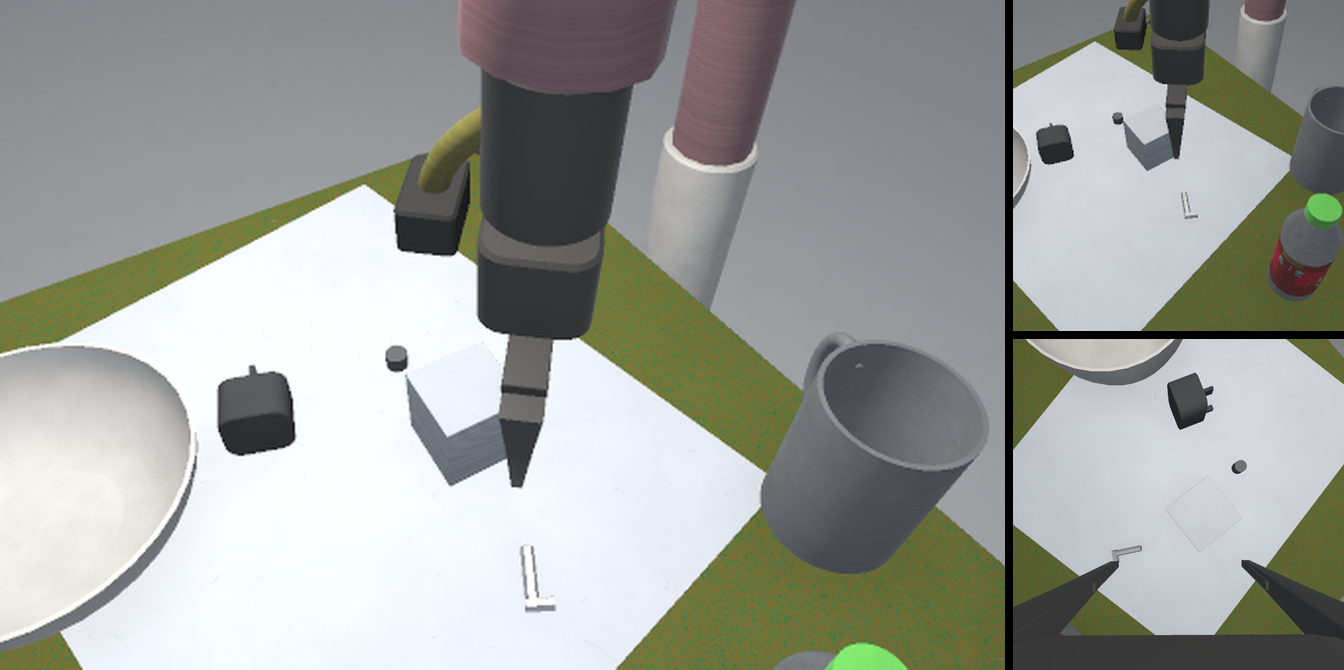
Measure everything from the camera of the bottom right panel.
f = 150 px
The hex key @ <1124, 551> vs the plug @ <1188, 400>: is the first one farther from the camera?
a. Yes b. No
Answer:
a
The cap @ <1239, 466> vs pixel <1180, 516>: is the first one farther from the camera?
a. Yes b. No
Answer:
a
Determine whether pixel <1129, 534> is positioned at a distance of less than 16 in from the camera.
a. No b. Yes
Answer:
b
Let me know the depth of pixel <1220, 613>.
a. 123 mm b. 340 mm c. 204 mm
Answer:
c
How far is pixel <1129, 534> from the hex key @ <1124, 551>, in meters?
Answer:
0.024 m
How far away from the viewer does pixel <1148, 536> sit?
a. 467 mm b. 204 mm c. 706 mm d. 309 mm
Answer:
b
